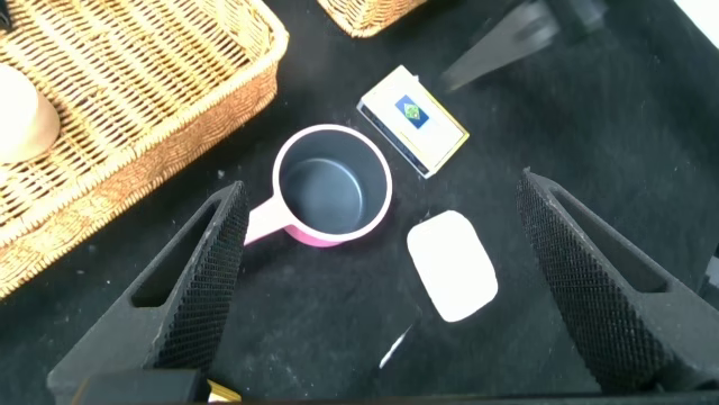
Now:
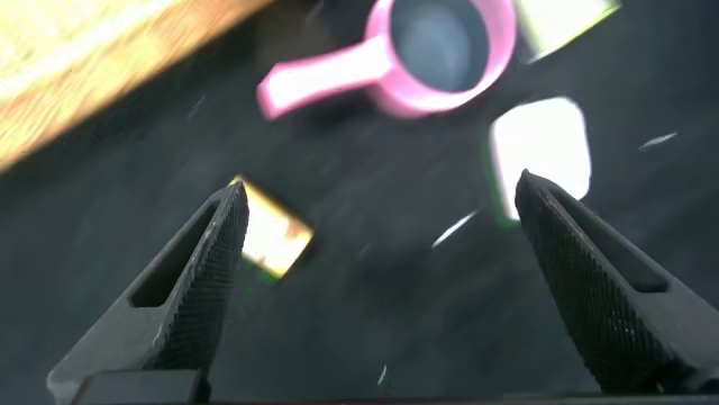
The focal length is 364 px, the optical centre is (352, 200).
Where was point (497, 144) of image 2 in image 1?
[412, 257]
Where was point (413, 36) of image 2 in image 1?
[315, 180]
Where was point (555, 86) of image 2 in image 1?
[443, 202]
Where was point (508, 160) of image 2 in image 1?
[424, 271]
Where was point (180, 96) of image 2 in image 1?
[91, 276]
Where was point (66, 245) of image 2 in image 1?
out of view
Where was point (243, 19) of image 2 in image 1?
[154, 193]
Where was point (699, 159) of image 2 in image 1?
hidden
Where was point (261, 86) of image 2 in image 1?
hidden
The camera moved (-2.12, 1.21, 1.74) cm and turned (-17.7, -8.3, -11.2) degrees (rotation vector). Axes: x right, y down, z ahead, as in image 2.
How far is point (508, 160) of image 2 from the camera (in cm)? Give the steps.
In image 1: (424, 271)
Lens distortion: small
Corrected for the turn = (424, 271) rotated by (17.7, 8.3, 11.2) degrees = (474, 177)
Parallax in x = 474 - 508 = -34 px
Pixels from centre = 474 - 352 = 122 px
Depth = (focal length · move right - pixels from centre · move ahead) / parallax = (364 · (-2.12) - 122 · 1.74) / (-34) = (-771.68 - 212.28) / (-34) = -983.96 / (-34) = 28.9 cm
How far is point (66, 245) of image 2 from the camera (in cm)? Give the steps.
In image 1: out of view, so can't triangulate
Depth ≈ 24.8 cm
